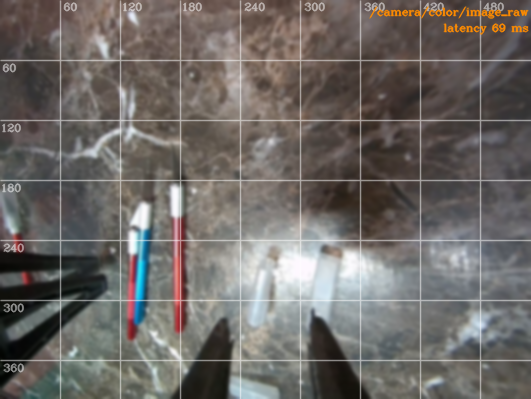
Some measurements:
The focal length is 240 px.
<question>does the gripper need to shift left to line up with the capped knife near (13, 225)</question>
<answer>yep</answer>
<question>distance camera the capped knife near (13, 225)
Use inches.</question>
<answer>9.8 inches</answer>
